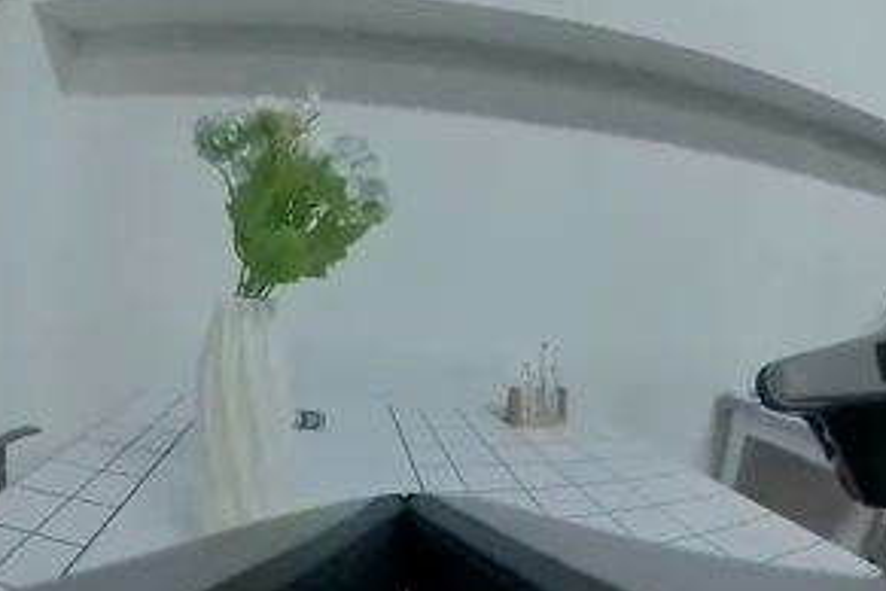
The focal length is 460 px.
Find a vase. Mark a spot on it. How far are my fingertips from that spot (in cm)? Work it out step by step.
Where the fingertips would meet: pixel (441, 490), depth ≈ 11.0 cm
Vase: pixel (239, 409), depth ≈ 30.1 cm
Ahead = object depth - fingertip depth = 30.1 - 11.0 = 19.1 cm
Right of the fingertips ≈ -12.6 cm
Down from the fingertips ≈ 3.7 cm
Distance = √(ahead² + right² + down²) = √(19.1² + (-12.6)² + 3.7²) = 23.2 cm
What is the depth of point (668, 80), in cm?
94.7
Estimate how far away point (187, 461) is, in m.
0.485
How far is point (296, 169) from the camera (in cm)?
30.3
